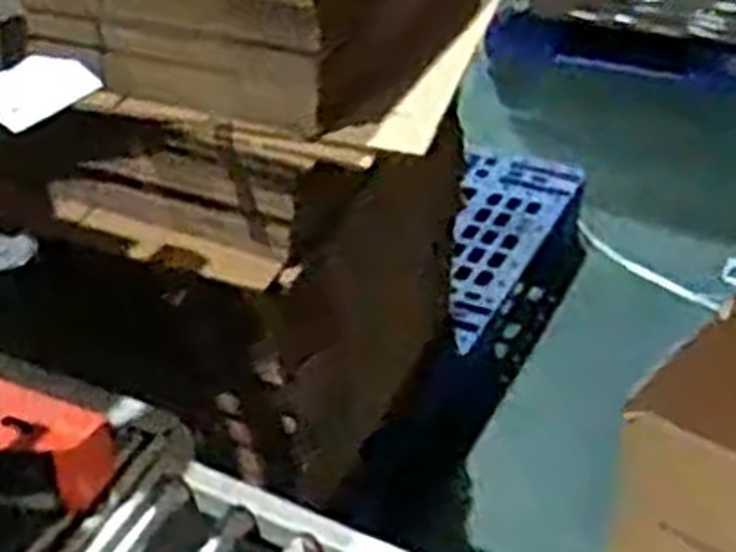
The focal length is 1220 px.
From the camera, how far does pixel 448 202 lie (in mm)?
2050

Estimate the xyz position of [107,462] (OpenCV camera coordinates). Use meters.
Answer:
(-0.262, 0.188, 1.215)

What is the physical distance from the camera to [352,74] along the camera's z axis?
4.025 ft

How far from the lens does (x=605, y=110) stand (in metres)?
2.915

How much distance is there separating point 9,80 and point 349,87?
33.6 cm

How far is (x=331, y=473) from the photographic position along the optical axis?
1.525 metres

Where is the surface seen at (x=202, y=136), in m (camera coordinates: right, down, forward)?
(-0.176, -0.149, 1.292)

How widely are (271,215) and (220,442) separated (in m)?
0.400

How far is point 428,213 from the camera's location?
79.37 inches

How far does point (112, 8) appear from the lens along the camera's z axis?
1247mm

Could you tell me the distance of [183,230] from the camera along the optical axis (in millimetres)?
1372

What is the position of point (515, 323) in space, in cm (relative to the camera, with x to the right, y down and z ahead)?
(23.7, 7.8, 214.9)

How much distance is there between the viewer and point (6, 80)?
1135 mm

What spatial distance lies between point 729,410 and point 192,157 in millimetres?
611

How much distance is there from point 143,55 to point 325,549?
1.761ft

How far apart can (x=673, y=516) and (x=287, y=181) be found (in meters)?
0.649

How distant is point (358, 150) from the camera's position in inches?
47.93
